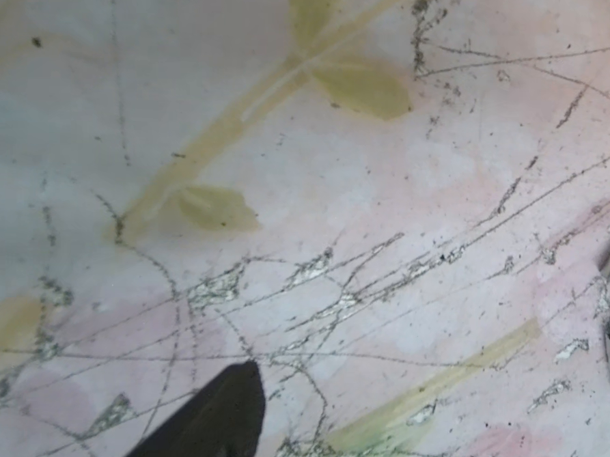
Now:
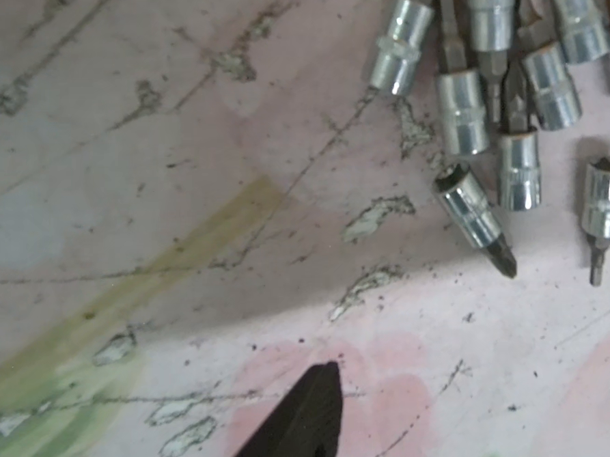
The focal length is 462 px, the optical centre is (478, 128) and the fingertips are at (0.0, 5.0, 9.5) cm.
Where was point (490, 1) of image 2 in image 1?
out of view
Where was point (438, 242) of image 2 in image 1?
[591, 370]
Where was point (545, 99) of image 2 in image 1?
out of view
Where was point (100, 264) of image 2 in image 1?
[443, 356]
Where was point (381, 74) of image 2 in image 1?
out of view
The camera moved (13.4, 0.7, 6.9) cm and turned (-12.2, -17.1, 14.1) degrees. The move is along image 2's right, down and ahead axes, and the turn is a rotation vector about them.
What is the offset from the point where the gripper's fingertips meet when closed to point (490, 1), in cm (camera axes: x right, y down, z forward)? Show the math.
Same point in image 1: out of view, so can't triangulate
Estimated depth ≈ 9.5 cm
Right of the camera ≈ 0.3 cm
Down from the camera ≈ -2.4 cm
Offset = (right, down, depth) − fingertips = (0.3, -2.4, 9.5) − (0.0, 5.0, 9.5) = (0.3, -7.4, 0.0) cm
Between the fingers? no
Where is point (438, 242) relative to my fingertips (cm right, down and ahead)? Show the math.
Same point in image 1: (591, 370)
Lens distortion: small
Corrected for the turn = (591, 370) rotated by (12.2, 17.1, -14.1) degrees = (786, 227)
Shift in x = 786 − 438 = 348 px
Pixels from centre = 786 − 478 = 308 px
Depth = (focal length × move right − pixels from centre × move ahead) ÷ shift = (462 × 13.4 − 308 × 6.9) ÷ 348 = (6190.8 − 2125.2) ÷ 348 = 4065.6 ÷ 348 = 11.7 cm
Right of the camera ≈ -1.0 cm
Down from the camera ≈ 2.7 cm
Offset = (right, down, depth) − fingertips = (-1.0, 2.7, 11.7) − (0.0, 5.0, 9.5) = (-1.0, -2.3, 2.2) cm
Between the fingers? no
